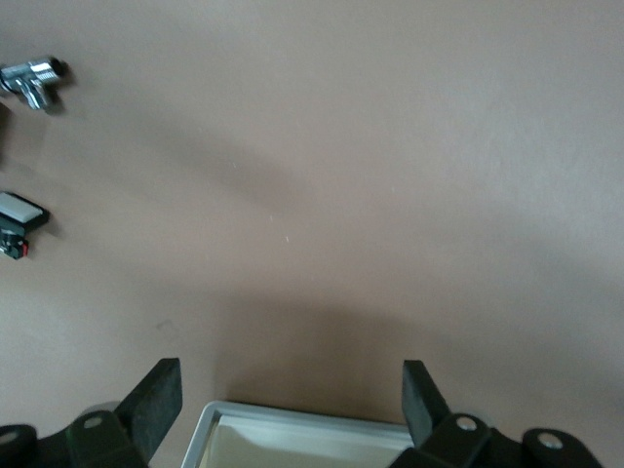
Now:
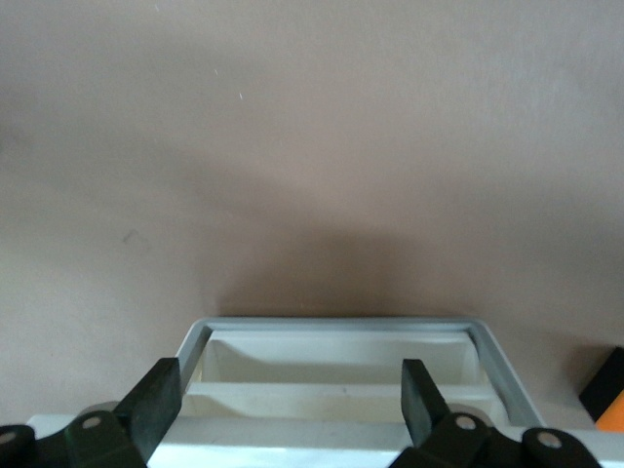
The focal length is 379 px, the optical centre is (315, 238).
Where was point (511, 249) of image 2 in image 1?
[482, 382]
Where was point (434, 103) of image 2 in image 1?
[440, 269]
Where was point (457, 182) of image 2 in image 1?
[448, 328]
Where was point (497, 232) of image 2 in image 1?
[474, 369]
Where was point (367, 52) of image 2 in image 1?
[395, 225]
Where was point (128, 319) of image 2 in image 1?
hidden
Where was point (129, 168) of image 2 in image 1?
[177, 272]
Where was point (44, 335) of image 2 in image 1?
[55, 394]
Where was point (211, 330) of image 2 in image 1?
[219, 414]
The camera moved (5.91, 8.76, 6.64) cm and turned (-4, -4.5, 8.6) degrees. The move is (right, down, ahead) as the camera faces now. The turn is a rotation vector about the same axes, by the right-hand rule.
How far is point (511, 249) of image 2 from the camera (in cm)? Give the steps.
Match in image 1: (482, 382)
Lens distortion: small
Corrected for the turn = (482, 382) rotated by (4, 4.5, -8.6) degrees = (533, 329)
Shift in y = 329 - 249 = 80 px
Pixels from centre = 329 - 238 = 91 px
Depth = (focal length * move down - pixels from centre * move ahead) / shift = (379 * 8.76 - 91 * 6.64) / 80 = (3320.04 - 604.24) / 80 = 2715.8 / 80 = 33.9 cm
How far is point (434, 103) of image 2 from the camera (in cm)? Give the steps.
Match in image 1: (440, 269)
Lens distortion: small
Corrected for the turn = (440, 269) rotated by (4, 4.5, -8.6) degrees = (475, 221)
Shift in y = 221 - 103 = 118 px
Pixels from centre = 221 - 238 = -17 px
Depth = (focal length * move down - pixels from centre * move ahead) / shift = (379 * 8.76 - (-17) * 6.64) / 118 = (3320.04 - (-112.88)) / 118 = 3432.92 / 118 = 29.1 cm
